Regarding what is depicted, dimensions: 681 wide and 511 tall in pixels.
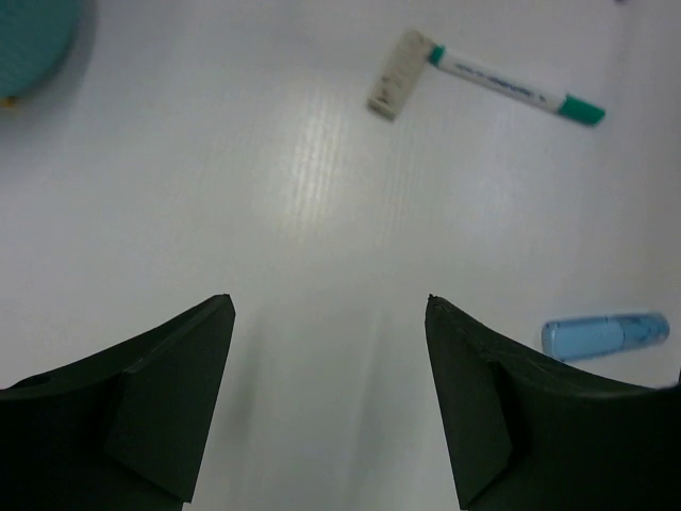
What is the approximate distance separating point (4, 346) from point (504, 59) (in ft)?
1.21

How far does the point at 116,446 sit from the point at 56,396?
2.0 cm

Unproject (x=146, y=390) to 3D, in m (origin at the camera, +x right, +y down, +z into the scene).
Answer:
(-0.042, 0.028, 0.087)

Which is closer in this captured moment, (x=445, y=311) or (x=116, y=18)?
(x=445, y=311)

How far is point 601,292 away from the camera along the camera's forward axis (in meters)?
0.28

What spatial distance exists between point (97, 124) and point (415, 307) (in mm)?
232

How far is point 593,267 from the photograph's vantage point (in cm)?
28.1

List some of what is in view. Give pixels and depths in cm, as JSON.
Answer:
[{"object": "teal cup", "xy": [27, 42], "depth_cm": 21.5}]

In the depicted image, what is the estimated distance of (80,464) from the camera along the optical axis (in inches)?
2.60

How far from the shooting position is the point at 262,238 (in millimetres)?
265

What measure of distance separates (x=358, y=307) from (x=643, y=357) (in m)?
0.20

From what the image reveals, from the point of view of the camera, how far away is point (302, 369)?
10.48 inches

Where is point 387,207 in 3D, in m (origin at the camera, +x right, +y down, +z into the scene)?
(0.028, -0.032, 0.271)

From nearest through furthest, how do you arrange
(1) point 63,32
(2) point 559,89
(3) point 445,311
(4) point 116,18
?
(3) point 445,311 → (1) point 63,32 → (4) point 116,18 → (2) point 559,89

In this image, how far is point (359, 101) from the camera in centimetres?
27.0

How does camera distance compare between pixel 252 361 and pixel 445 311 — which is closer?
pixel 445 311

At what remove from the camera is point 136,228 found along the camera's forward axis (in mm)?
259

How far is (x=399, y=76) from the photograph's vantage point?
0.26m
